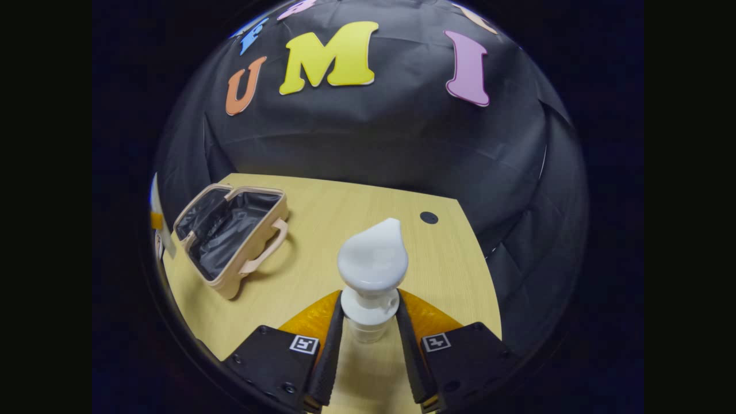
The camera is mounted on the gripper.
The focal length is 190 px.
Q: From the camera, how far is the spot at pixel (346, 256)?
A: 8.8 centimeters
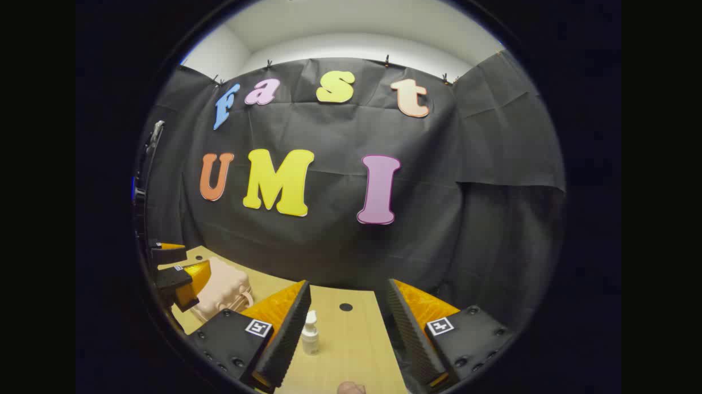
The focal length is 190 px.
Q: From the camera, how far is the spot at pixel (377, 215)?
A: 75.7 centimeters
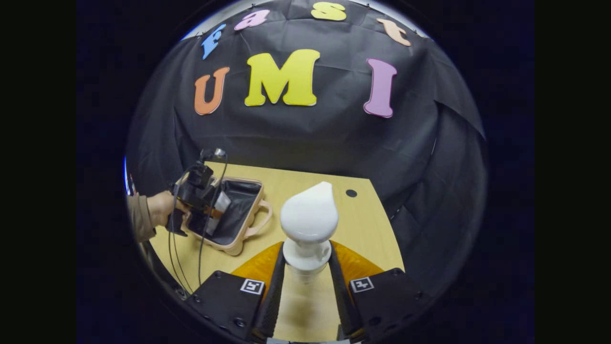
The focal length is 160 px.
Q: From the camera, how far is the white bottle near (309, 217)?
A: 8.4 centimeters
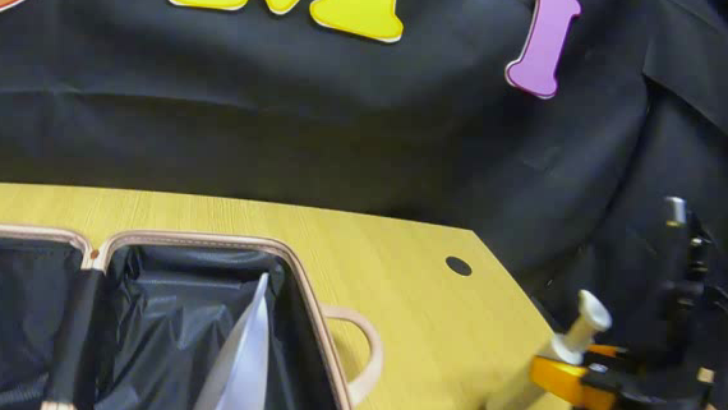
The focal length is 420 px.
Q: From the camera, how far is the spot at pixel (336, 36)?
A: 53.2 centimeters
